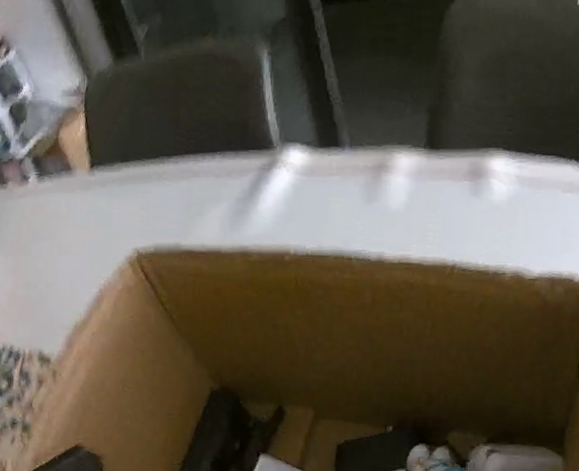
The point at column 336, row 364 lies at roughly 277 mm from the camera.
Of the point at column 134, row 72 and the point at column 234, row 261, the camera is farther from the point at column 134, row 72.
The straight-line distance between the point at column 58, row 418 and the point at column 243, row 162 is 442 mm.
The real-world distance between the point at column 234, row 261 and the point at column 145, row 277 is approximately 66 mm.
